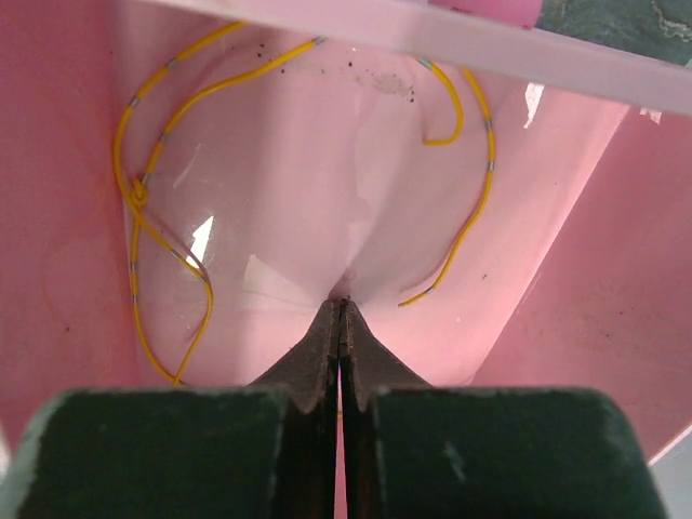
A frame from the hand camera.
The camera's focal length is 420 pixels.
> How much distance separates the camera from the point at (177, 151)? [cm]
11.8 cm.
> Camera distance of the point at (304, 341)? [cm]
10.6 cm.
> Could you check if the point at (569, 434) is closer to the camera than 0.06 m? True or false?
True.
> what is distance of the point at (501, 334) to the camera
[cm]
17.8 cm.
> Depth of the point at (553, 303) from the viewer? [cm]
15.1 cm.
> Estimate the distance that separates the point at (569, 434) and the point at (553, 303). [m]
0.133 m.
